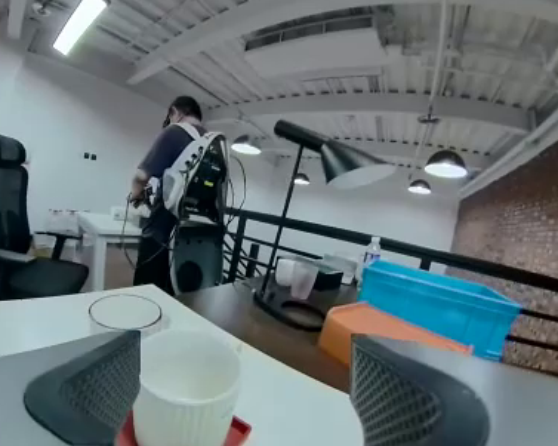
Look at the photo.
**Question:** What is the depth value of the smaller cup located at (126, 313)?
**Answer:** Around 189 millimeters.

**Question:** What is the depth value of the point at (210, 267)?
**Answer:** Around 1044 millimeters.

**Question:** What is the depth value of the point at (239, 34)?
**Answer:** Around 1834 millimeters.

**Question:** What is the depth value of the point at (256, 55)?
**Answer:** Around 2090 millimeters.

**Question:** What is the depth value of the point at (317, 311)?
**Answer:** Around 563 millimeters.

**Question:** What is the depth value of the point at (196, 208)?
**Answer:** Around 985 millimeters.

